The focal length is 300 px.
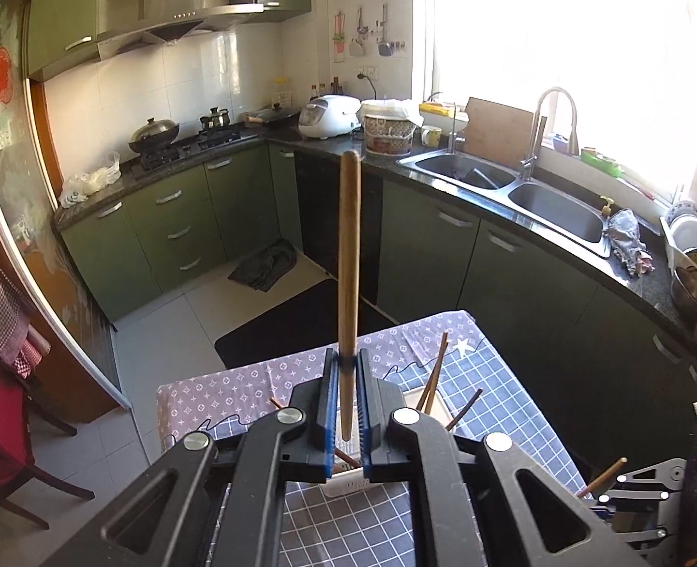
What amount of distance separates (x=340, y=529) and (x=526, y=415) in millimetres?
338

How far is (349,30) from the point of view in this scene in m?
1.310

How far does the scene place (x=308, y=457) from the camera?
0.068 metres

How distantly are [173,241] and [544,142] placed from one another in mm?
1914

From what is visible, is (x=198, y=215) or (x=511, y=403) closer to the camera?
(x=511, y=403)

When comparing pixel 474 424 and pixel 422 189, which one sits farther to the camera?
pixel 422 189

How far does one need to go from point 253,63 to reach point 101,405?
229.7 centimetres

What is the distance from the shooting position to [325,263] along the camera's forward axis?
5.511ft

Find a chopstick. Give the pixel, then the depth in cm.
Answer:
(348, 278), 10.9 cm

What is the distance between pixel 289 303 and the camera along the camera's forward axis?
1.611 m

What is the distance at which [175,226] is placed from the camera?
1.419 metres

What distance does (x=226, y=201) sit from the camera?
5.137 feet

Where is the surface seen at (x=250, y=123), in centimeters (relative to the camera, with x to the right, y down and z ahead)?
(-65.8, -108.3, 173.3)

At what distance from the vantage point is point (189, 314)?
61.24 inches

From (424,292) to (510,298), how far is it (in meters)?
0.379

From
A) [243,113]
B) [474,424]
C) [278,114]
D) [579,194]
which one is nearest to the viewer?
[474,424]

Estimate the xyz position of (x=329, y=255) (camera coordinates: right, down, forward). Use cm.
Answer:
(-10.2, -15.0, 160.9)

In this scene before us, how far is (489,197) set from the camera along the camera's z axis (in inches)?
32.27
